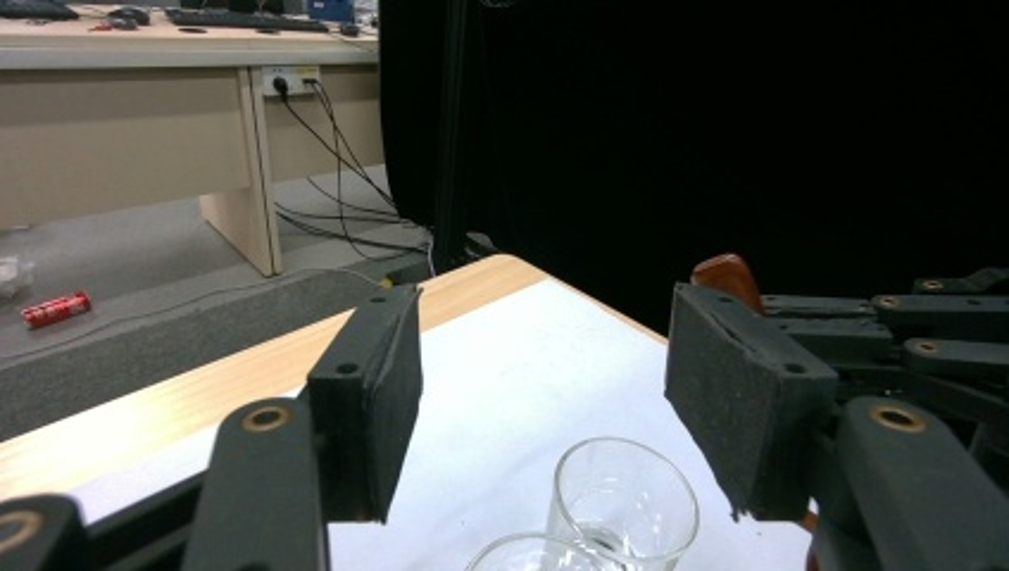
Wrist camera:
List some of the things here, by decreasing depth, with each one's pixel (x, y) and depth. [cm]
- clear plastic bag: [15, 274], 151.4 cm
- white power socket: [293, 77], 148.1 cm
- red can: [48, 312], 140.5 cm
- office desk: [93, 122], 122.4 cm
- black curtain: [836, 148], 98.5 cm
- office desk: [519, 365], 46.7 cm
- clear glass cup: [622, 500], 30.5 cm

